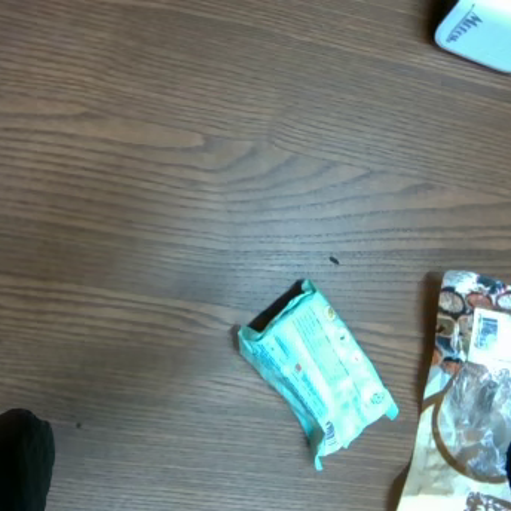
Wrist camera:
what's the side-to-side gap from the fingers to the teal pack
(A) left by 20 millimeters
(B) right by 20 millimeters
(B) right by 20 millimeters
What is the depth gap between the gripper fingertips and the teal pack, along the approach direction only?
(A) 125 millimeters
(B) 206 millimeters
(B) 206 millimeters
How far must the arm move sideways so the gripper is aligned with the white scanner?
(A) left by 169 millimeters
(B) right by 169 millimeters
(B) right by 169 millimeters
